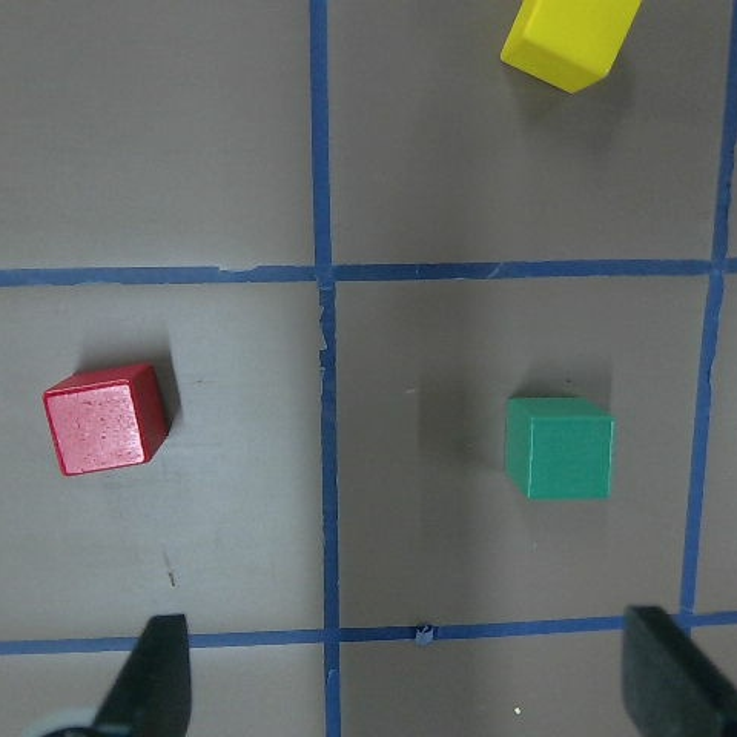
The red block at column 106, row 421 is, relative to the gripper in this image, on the left.
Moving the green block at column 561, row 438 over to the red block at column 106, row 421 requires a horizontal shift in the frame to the left.
